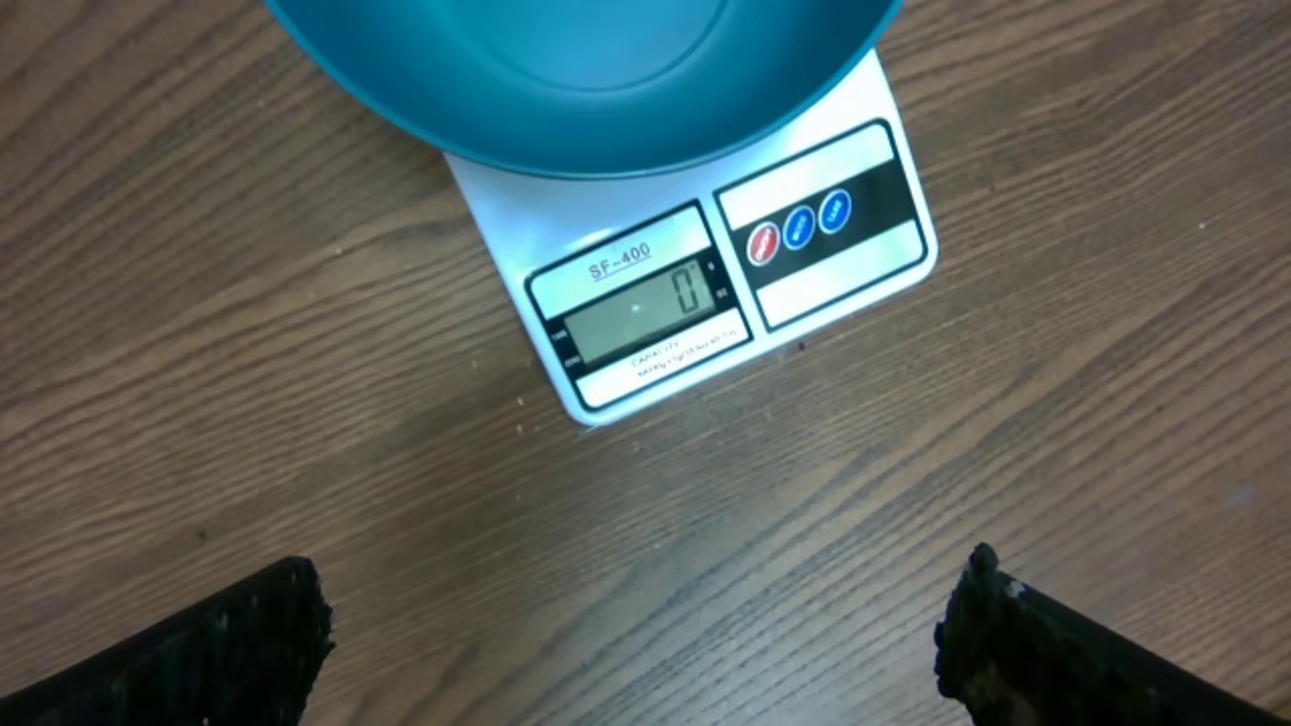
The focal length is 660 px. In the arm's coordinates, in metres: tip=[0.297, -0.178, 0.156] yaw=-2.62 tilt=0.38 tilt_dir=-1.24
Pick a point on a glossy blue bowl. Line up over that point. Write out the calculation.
Glossy blue bowl: at (585, 89)
Going straight down, the gripper lands at: (614, 424)
Error right in the image ≈ -0.010 m
Error up in the image ≈ 0.112 m
Image right, in the arm's axes = (cos(yaw), sin(yaw)) = (cos(-2.62), sin(-2.62)) = (-0.867, -0.498)
Image up, in the arm's axes = (-sin(yaw), cos(yaw)) = (0.498, -0.867)
Move = error right × image right + error up × image up = -0.010 × (-0.867, -0.498) + 0.112 × (0.498, -0.867) = (0.064, -0.092) m
New position = tip + move = (0.297, -0.178) + (0.064, -0.092) = (0.361, -0.270) m
Length of the move = √(0.064² + (-0.092)²) = 0.112 m
Lined up to begin with (within 0.02 m)? 0.112 ≥ 0.02, so no
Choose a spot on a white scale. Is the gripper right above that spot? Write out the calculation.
White scale: at (678, 269)
Going straight down, the gripper lands at: (614, 424)
Error right in the image ≈ 0.023 m
Error up in the image ≈ 0.057 m
Image right, in the arm's axes = (cos(yaw), sin(yaw)) = (cos(-2.62), sin(-2.62)) = (-0.867, -0.498)
Image up, in the arm's axes = (-sin(yaw), cos(yaw)) = (0.498, -0.867)
Move = error right × image right + error up × image up = 0.023 × (-0.867, -0.498) + 0.057 × (0.498, -0.867) = (0.008, -0.061) m
New position = tip + move = (0.297, -0.178) + (0.008, -0.061) = (0.305, -0.239) m
Length of the move = √(0.008² + (-0.061)²) = 0.062 m
Lined up (within 0.02 m)? 0.062 ≥ 0.02, so no
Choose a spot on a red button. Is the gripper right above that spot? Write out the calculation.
Red button: at (763, 240)
Going straight down, the gripper lands at: (614, 424)
Error right in the image ≈ 0.053 m
Error up in the image ≈ 0.068 m
Image right, in the arm's axes = (cos(yaw), sin(yaw)) = (cos(-2.62), sin(-2.62)) = (-0.867, -0.498)
Image up, in the arm's axes = (-sin(yaw), cos(yaw)) = (0.498, -0.867)
Move = error right × image right + error up × image up = 0.053 × (-0.867, -0.498) + 0.068 × (0.498, -0.867) = (-0.012, -0.085) m
New position = tip + move = (0.297, -0.178) + (-0.012, -0.085) = (0.285, -0.263) m
Length of the move = √((-0.012)² + (-0.085)²) = 0.086 m
Lined up (within 0.02 m)? 0.086 ≥ 0.02, so no
